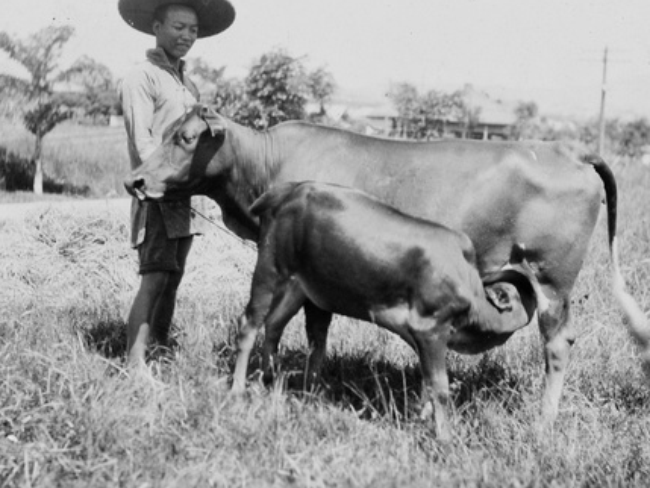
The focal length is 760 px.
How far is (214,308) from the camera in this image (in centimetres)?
625

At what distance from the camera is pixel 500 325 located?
12.7 ft

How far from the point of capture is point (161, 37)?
4.86 meters

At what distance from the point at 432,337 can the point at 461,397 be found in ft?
3.79

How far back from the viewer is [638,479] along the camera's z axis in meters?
3.58

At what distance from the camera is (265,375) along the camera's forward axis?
4643mm

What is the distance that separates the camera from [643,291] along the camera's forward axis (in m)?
6.94

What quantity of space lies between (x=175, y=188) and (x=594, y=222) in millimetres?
2477

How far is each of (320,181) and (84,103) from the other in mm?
15244

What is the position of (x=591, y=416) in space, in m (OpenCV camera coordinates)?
(1.53, 0.98, 4.37)

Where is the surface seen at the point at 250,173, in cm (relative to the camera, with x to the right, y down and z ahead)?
(-45, -43, 462)

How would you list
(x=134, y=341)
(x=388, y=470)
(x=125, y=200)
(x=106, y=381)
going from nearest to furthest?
(x=388, y=470), (x=106, y=381), (x=134, y=341), (x=125, y=200)

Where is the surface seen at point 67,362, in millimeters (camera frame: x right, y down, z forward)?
(-1463, 675, 4346)

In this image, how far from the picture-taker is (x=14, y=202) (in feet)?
50.4

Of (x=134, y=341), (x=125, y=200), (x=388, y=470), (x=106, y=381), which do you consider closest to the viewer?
(x=388, y=470)

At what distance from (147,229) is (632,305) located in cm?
310

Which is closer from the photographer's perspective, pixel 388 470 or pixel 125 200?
pixel 388 470

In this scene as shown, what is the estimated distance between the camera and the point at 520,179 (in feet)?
14.3

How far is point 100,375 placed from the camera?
4.15 metres

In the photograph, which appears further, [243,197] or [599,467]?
[243,197]

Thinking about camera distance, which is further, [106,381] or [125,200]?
[125,200]

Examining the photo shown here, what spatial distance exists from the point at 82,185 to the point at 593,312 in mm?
15422

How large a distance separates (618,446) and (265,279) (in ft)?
6.73
